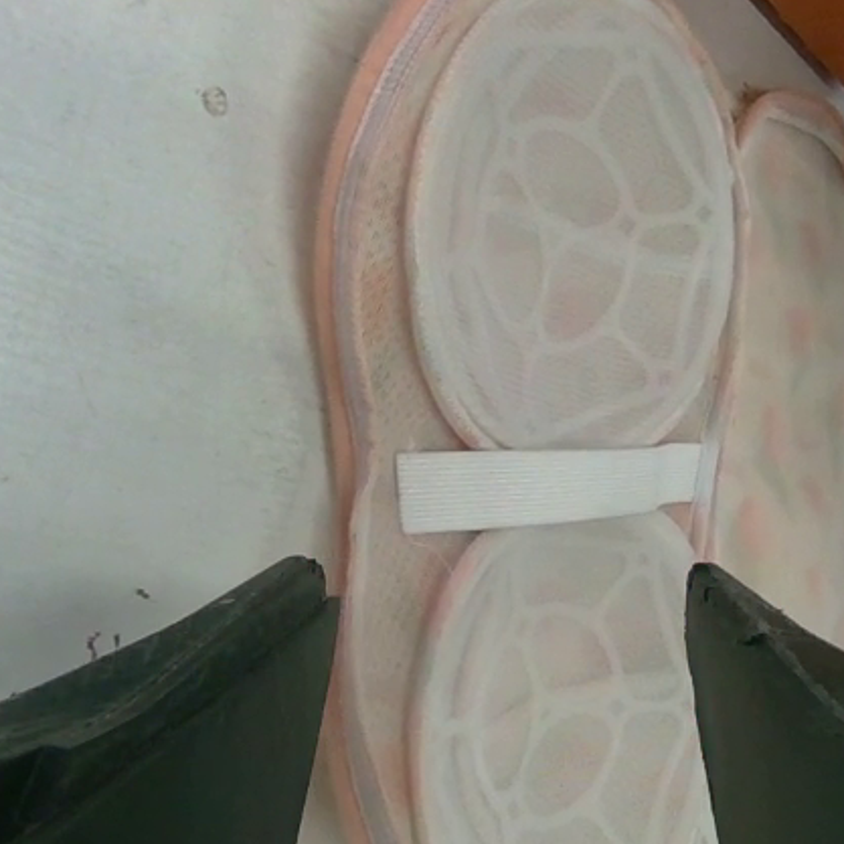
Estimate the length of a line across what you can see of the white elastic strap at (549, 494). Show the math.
Real size: about 2.2 cm
Edges: (548, 452), (550, 523)
Size in pixels = sqrt((550 - 548)^2 + (523 - 452)^2) = 71 px
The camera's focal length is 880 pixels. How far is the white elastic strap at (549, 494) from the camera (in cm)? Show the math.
Distance from the camera = focal length * real size / size in pixels = 880 * 2.2 / 71 = 27.3 cm
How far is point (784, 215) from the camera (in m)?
0.394
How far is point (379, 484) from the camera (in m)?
0.237
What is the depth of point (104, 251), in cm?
19.1
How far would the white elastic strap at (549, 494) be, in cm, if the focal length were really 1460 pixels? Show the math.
Distance from the camera = focal length * real size / size in pixels = 1460 * 2.2 / 71 = 45.2 cm
